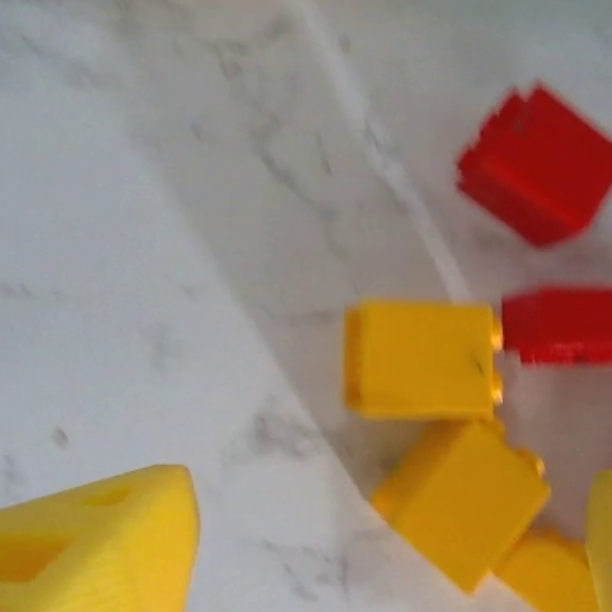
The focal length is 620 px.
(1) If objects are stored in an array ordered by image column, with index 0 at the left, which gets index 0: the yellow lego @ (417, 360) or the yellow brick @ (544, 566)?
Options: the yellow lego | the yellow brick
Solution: the yellow lego
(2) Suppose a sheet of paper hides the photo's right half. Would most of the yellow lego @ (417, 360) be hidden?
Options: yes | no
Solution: yes
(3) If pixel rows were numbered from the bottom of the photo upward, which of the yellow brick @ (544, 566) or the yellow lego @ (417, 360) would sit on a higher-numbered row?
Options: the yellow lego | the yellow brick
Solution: the yellow lego
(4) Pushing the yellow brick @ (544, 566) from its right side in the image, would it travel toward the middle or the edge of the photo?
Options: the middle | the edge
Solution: the middle
